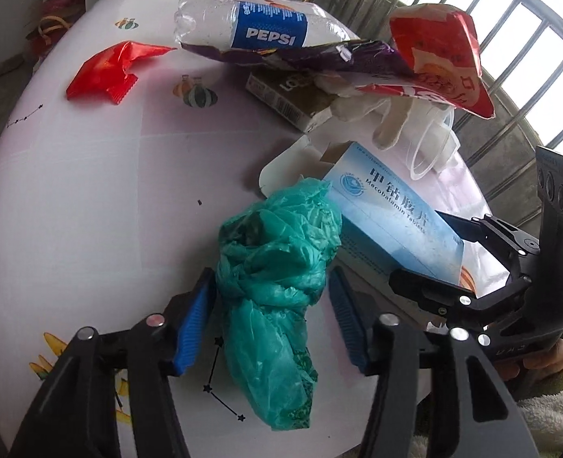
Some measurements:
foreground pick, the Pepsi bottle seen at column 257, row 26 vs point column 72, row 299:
point column 72, row 299
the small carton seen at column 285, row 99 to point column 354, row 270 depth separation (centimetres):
3
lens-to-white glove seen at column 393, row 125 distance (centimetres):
18
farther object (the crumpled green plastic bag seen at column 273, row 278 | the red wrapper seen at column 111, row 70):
red wrapper
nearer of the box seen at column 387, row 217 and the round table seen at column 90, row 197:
round table
